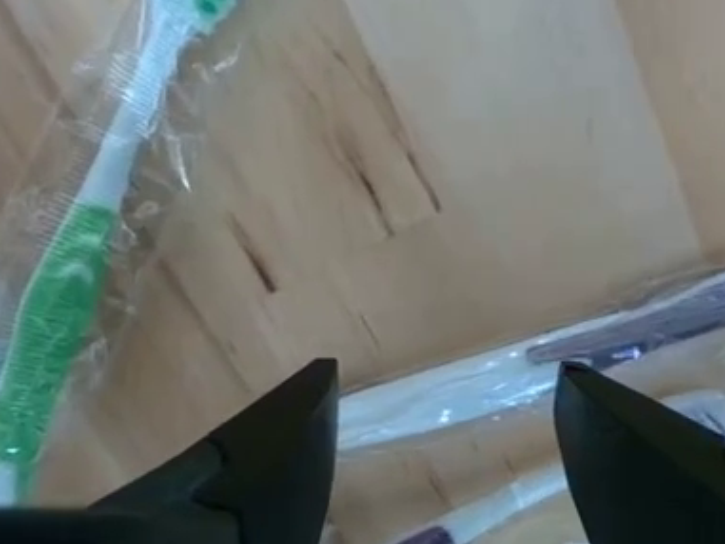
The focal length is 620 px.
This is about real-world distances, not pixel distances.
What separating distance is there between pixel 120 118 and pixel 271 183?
0.029m

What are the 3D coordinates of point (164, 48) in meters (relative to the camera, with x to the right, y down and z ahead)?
(-0.035, -0.039, 0.110)

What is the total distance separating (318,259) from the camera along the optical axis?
123mm

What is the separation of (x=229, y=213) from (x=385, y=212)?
3.0 cm

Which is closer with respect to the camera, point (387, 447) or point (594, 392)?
point (594, 392)

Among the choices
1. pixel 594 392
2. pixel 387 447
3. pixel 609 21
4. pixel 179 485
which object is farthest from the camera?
pixel 387 447

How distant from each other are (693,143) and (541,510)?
8.5 cm

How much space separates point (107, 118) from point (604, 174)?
0.308 ft

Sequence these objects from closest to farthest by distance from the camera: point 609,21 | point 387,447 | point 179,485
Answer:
point 179,485
point 609,21
point 387,447

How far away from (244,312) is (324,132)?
0.130ft

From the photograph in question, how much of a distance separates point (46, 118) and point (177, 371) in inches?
2.15

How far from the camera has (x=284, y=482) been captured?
0.233 ft

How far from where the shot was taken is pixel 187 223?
122 millimetres

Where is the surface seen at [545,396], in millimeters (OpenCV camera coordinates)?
(39, 27, 130)

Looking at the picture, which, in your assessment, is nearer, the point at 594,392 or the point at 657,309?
the point at 594,392

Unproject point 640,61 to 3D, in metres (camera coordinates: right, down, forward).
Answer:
(0.051, -0.039, 0.111)

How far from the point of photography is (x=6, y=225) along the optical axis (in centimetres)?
12.1

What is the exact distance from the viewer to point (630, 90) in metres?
0.113

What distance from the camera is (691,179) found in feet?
0.384

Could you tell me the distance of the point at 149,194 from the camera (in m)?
0.121

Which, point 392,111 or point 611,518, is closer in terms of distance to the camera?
point 611,518

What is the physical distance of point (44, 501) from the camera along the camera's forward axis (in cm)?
13.9

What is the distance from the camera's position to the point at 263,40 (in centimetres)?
11.2
